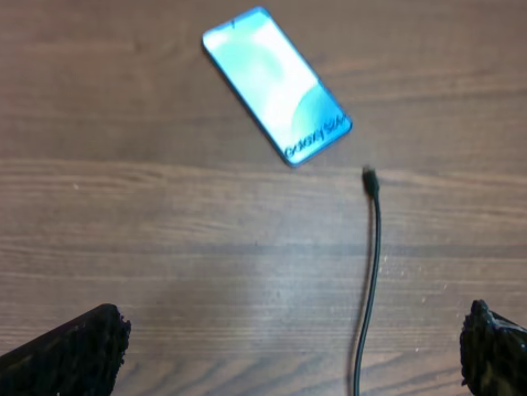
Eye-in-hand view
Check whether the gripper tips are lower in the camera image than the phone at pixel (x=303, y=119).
yes
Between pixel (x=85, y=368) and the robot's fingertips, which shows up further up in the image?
the robot's fingertips
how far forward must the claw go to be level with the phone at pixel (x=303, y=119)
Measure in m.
0.264
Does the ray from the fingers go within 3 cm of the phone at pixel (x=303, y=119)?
yes
